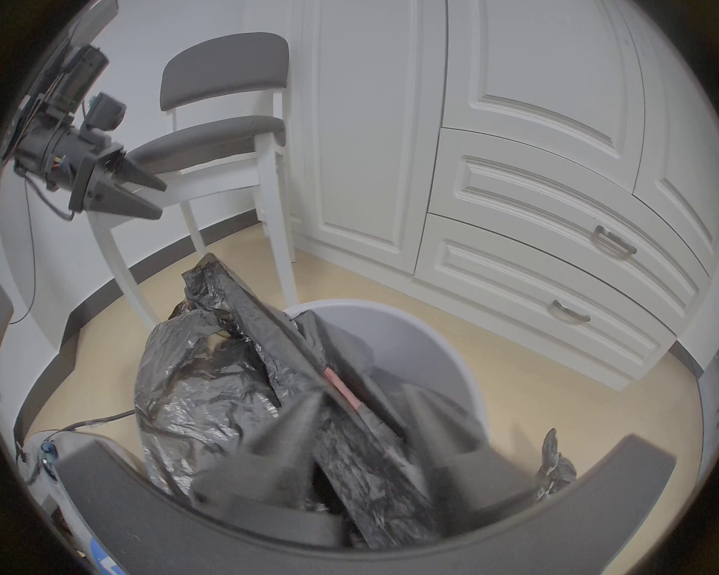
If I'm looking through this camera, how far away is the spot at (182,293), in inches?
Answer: 22.6 in
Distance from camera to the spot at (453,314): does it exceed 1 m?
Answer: no
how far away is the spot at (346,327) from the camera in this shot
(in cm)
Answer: 22.0 cm
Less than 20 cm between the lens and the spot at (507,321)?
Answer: no
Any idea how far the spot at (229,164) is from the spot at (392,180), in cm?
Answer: 34.2 cm
